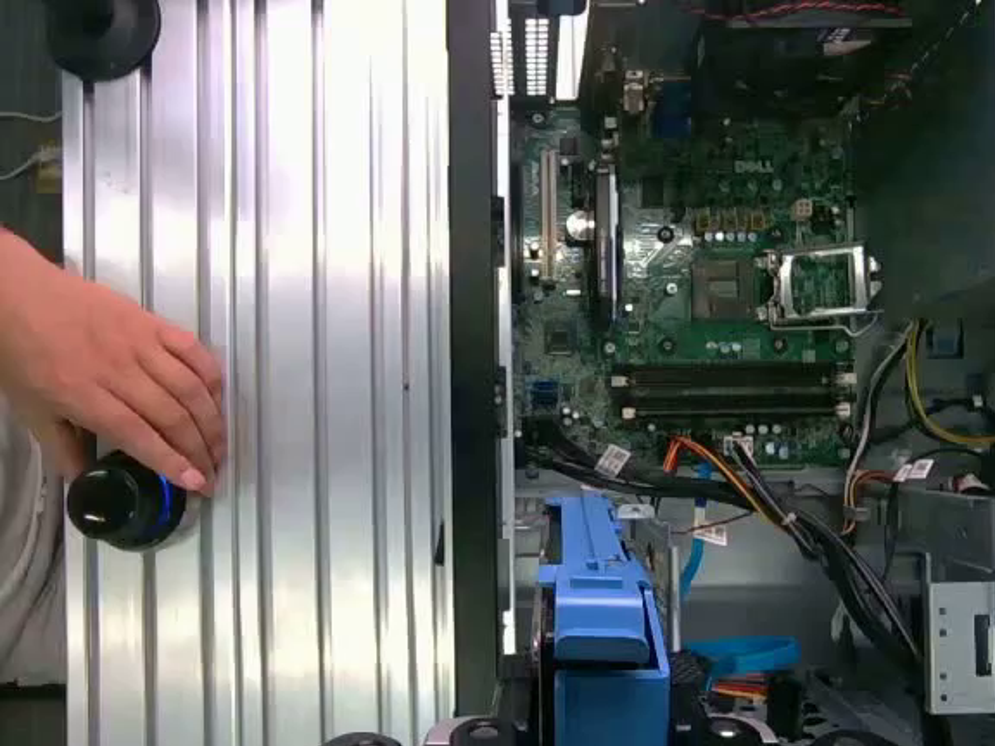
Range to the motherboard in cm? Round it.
Approximately 46 cm.
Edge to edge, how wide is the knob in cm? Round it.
Approximately 7 cm.
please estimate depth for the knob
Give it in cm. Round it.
Approximately 42 cm.
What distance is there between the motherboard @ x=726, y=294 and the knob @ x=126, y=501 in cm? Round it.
Approximately 40 cm.
